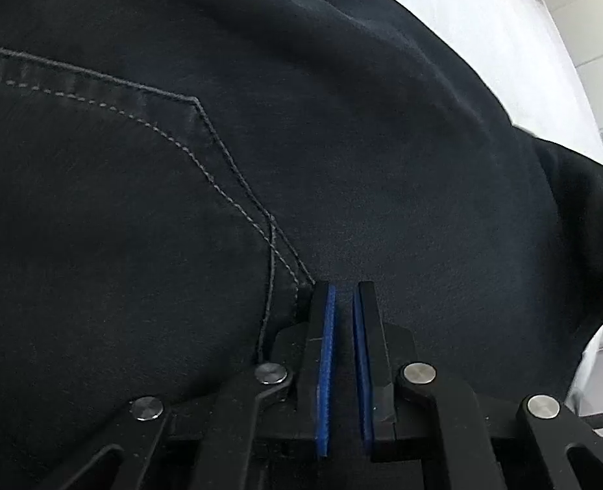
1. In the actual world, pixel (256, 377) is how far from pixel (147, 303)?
I get 37 mm.
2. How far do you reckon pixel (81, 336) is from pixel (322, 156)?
Roughly 93 mm.
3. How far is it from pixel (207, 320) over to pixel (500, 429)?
~78 mm
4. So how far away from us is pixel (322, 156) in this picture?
Pixel (322, 156) sits about 133 mm away.
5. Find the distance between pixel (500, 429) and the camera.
I'd say 69 mm.
